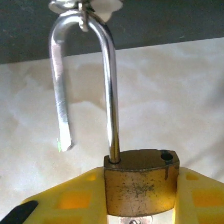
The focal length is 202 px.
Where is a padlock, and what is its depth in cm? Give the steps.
Position in the image: (140, 175)
Endpoints: (105, 183), (176, 183)
Apparent size = 176 − 105 = 71 px
True size ≈ 2.8 cm
Distance from the camera = focal length × true size ÷ apparent size = 202 × 2.8 ÷ 71 = 8.0 cm
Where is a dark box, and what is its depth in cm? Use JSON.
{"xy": [201, 9], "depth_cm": 8.2}
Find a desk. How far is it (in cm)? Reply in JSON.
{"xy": [217, 106], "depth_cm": 10.7}
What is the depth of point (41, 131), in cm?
12.7
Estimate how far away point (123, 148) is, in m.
0.117
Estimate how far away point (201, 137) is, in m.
0.108
